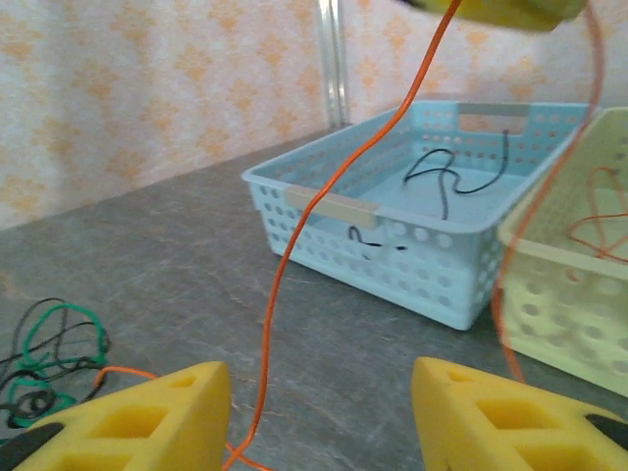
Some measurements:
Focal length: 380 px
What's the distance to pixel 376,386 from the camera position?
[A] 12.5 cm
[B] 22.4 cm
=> [B] 22.4 cm
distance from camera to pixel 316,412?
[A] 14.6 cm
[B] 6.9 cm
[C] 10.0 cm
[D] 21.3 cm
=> [D] 21.3 cm
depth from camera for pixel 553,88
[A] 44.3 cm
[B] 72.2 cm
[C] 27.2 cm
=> [A] 44.3 cm
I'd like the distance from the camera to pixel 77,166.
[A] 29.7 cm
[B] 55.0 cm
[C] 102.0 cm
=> [B] 55.0 cm
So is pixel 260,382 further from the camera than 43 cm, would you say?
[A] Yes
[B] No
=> [B] No
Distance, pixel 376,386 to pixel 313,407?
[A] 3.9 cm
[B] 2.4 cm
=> [A] 3.9 cm
